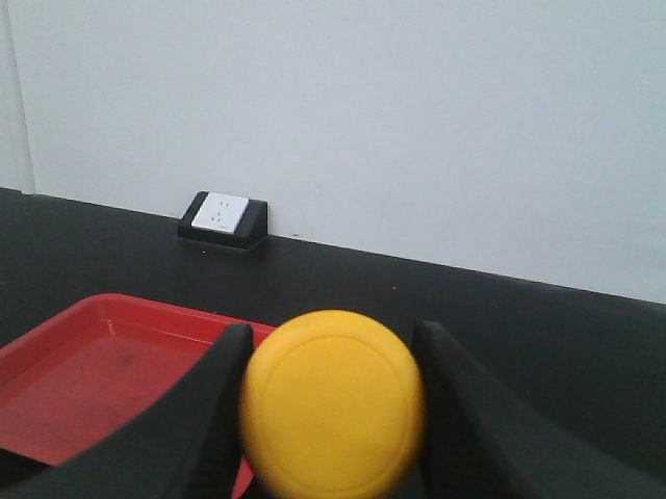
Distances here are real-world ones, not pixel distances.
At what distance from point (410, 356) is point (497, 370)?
0.584 meters

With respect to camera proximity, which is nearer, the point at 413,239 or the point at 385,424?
the point at 385,424

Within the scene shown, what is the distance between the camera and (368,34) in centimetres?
83.8

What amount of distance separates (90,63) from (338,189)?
554mm

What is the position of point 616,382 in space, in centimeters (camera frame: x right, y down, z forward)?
(35.1, 18.5, 63.8)

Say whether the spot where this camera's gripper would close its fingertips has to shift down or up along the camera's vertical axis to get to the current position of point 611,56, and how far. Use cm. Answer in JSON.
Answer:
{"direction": "up", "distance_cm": 28.3}

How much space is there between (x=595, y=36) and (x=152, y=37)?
2.448ft

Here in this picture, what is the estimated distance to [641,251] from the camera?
0.826 m

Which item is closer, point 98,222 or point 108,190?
point 98,222

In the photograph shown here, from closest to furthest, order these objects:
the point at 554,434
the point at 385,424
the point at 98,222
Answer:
the point at 554,434 → the point at 385,424 → the point at 98,222

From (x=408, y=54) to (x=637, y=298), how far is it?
549 mm

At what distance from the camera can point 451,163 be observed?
86.9 cm

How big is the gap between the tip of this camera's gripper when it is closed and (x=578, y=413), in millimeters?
564

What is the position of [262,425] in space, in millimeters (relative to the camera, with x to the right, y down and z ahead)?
(-13, 38, 100)

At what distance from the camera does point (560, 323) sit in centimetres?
76.2

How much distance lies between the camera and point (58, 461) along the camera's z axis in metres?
0.436

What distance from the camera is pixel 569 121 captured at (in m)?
0.790

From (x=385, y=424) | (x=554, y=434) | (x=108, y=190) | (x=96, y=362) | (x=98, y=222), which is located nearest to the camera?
(x=554, y=434)

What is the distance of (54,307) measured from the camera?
723 millimetres

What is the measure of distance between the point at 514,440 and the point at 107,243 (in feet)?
3.180

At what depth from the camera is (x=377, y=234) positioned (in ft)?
3.133

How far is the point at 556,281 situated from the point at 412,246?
249mm

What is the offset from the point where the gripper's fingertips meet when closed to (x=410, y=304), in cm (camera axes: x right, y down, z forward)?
(12.1, 8.0, 67.1)

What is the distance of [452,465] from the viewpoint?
0.087 m

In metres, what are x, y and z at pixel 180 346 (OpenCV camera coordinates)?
(-0.190, 0.144, 0.648)

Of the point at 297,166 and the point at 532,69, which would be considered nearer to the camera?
the point at 532,69

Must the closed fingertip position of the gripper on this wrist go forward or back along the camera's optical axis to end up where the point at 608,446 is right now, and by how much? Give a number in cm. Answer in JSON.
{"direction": "forward", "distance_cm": 41.5}
